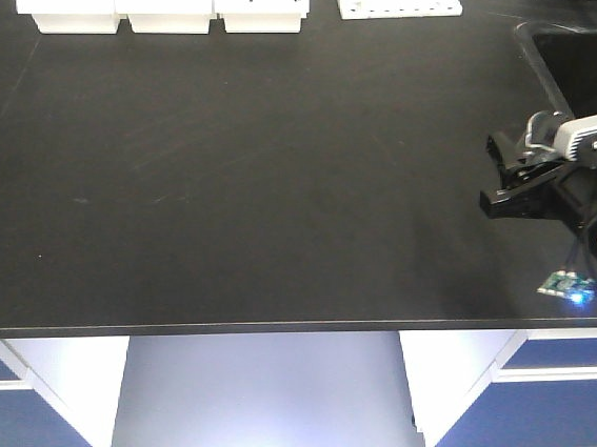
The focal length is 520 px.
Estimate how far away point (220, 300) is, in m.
0.57
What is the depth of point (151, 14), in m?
0.86
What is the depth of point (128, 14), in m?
0.86
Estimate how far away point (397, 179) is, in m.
0.68
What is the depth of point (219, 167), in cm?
70.2
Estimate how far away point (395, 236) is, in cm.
62.7
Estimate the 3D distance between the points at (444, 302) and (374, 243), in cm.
10.3
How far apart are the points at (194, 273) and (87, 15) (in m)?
0.52
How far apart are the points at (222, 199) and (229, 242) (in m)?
0.07
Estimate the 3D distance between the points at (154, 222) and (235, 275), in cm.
12.8
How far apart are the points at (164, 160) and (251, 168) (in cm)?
11.8
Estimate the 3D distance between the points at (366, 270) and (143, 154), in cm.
34.5
